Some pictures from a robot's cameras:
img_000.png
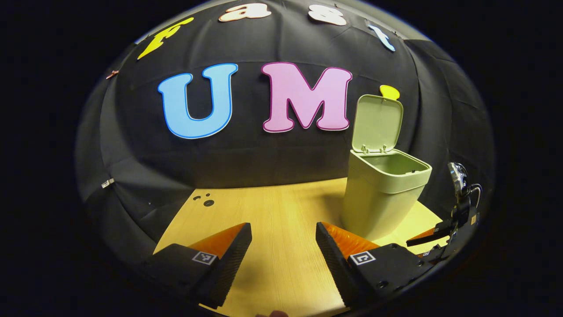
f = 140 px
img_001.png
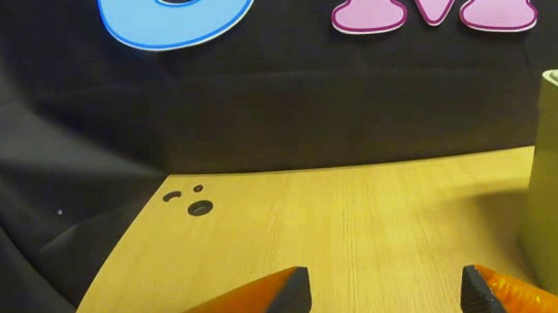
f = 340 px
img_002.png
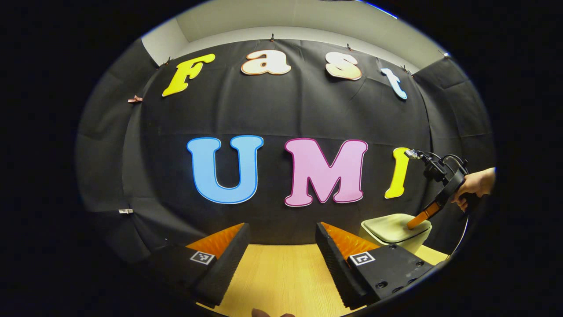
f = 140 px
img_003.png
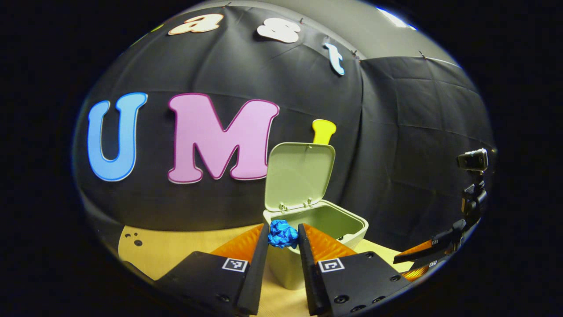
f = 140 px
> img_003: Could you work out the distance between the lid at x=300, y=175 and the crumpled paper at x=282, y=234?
0.22 meters
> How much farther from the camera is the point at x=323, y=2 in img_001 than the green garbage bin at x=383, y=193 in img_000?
0.19 meters
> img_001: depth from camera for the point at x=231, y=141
0.63 meters
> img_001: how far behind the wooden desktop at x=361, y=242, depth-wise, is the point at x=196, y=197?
0.19 meters
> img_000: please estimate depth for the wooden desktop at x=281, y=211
0.51 meters
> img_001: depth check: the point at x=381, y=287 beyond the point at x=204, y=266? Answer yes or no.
no
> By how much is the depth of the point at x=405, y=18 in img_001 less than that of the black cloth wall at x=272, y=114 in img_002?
0.08 meters
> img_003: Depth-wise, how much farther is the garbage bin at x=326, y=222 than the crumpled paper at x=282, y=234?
0.22 meters
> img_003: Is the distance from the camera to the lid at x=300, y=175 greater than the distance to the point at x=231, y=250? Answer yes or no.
yes
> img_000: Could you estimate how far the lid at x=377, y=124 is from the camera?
0.33 meters
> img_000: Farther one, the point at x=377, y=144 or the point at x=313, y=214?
the point at x=313, y=214
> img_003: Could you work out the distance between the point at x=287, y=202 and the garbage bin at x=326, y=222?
0.14 meters
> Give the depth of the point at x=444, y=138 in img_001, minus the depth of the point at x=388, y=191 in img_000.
0.35 meters
